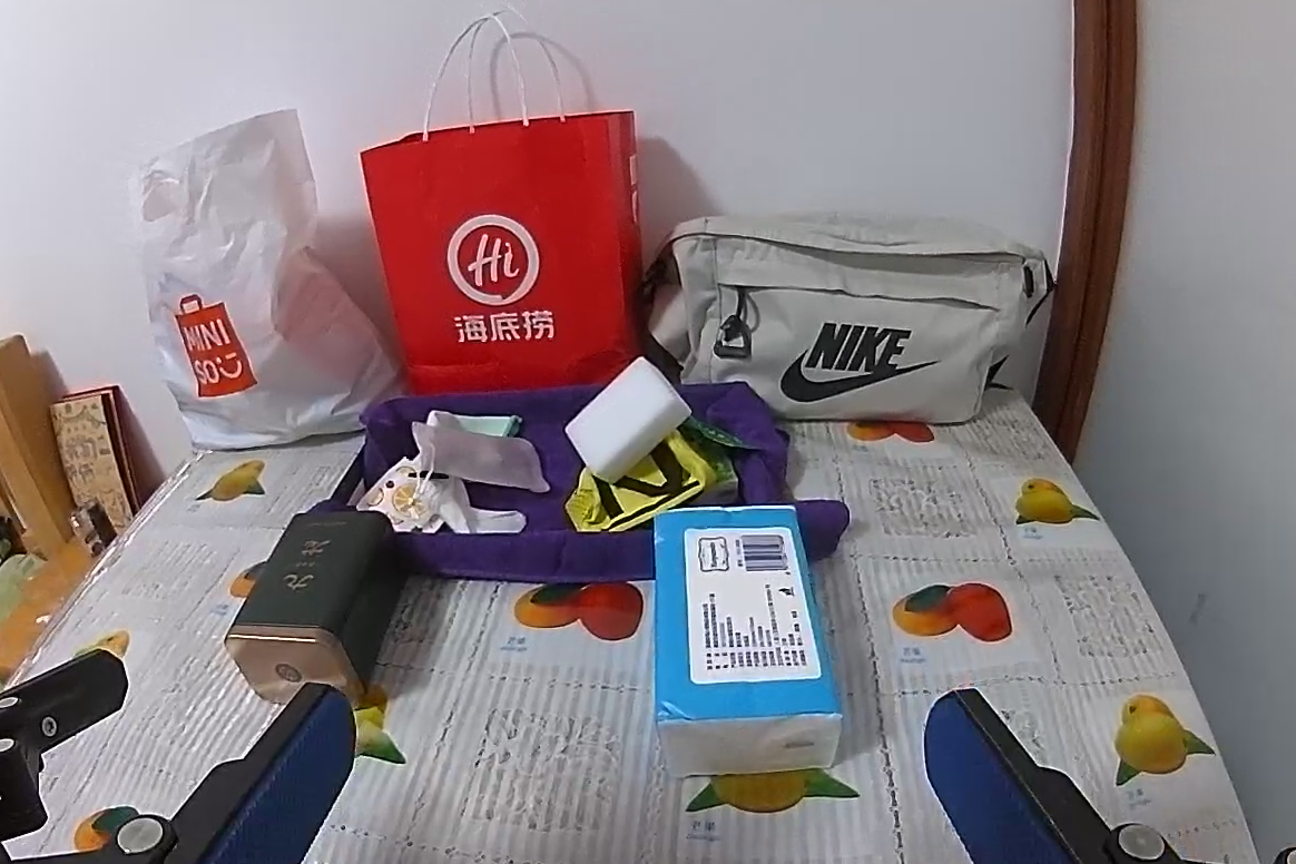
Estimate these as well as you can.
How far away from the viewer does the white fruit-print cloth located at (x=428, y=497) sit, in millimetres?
Around 497 millimetres.

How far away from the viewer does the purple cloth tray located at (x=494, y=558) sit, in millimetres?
Around 453 millimetres.

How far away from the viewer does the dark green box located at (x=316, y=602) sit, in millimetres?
Around 368 millimetres.

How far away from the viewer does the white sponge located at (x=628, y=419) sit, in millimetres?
Around 481 millimetres.

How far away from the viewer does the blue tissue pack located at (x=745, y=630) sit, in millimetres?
Around 344 millimetres.

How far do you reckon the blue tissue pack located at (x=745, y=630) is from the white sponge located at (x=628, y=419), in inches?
Around 7.7 inches.

